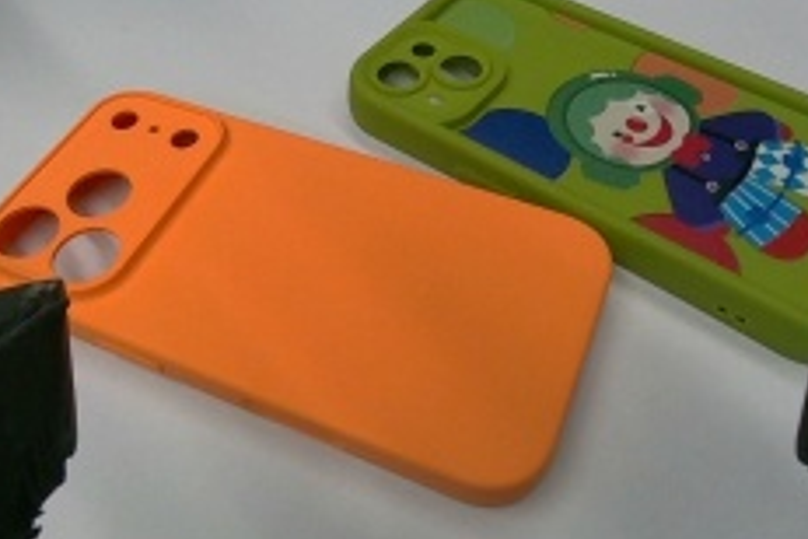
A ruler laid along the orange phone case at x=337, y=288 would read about 5.9 inches.
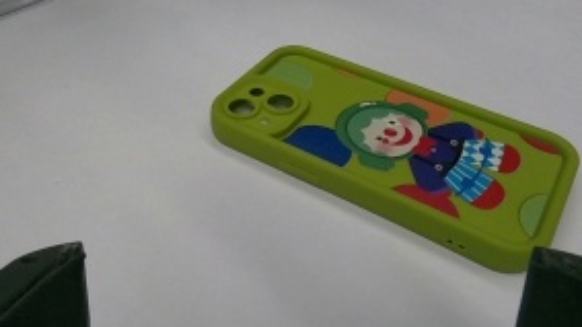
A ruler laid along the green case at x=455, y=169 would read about 5.9 inches.
